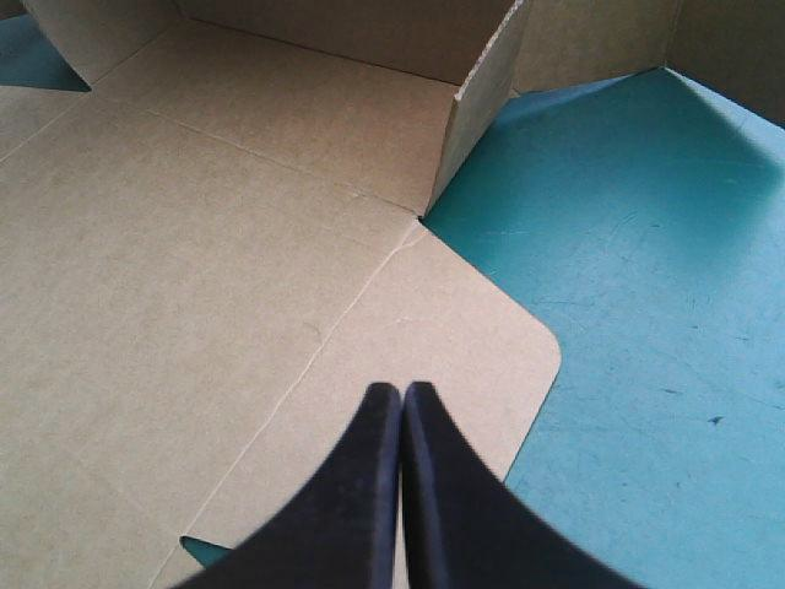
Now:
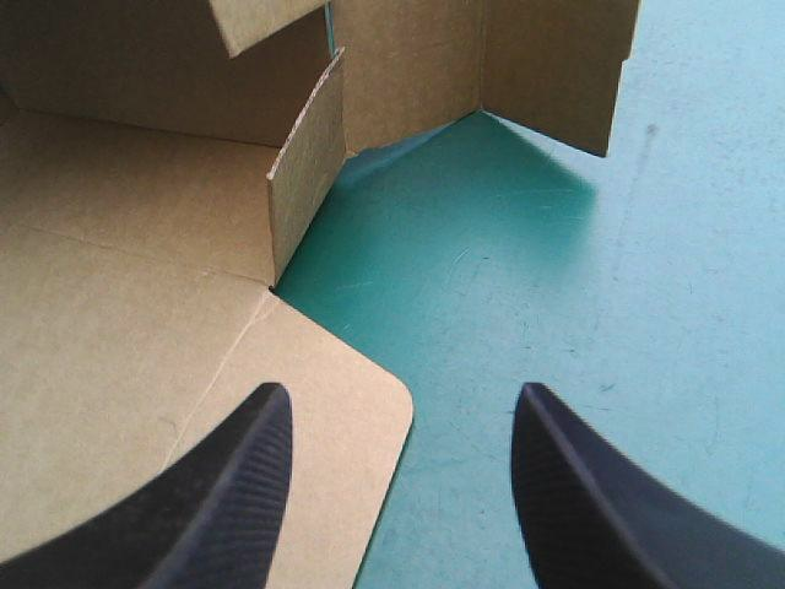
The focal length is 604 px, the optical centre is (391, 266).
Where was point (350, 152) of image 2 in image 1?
[513, 92]
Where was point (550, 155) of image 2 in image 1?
[740, 126]
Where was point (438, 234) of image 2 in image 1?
[603, 193]
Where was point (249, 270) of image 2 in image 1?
[399, 198]
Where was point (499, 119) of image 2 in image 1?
[685, 79]
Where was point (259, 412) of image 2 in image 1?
on the gripper
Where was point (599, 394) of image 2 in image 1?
[770, 389]
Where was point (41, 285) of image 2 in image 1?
[200, 181]
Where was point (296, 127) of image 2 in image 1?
[487, 50]
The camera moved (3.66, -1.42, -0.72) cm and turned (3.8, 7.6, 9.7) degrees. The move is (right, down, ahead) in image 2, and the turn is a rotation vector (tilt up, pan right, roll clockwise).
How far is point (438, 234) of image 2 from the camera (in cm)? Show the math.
Same point in image 1: (603, 193)
Lens distortion: small
Without the rotation = (603, 193) rotated by (-3.8, -7.6, -9.7) degrees = (505, 209)
Shift in x = 505 - 438 = 67 px
Pixels from centre = 505 - 391 = 114 px
Depth = (focal length × move right - pixels from centre × move ahead) / shift = (604 × 3.66 - 114 × (-0.72)) / 67 = (2210.64 - (-82.08)) / 67 = 2292.72 / 67 = 34.2 cm
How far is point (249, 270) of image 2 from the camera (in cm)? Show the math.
Same point in image 1: (399, 198)
Lens distortion: small
Without the rotation = (399, 198) rotated by (-3.8, -7.6, -9.7) degrees = (311, 244)
Shift in x = 311 - 249 = 62 px
Pixels from centre = 311 - 391 = -80 px
Depth = (focal length × move right - pixels from centre × move ahead) / shift = (604 × 3.66 - (-80) × (-0.72)) / 62 = (2210.64 - 57.6) / 62 = 2153.04 / 62 = 34.7 cm
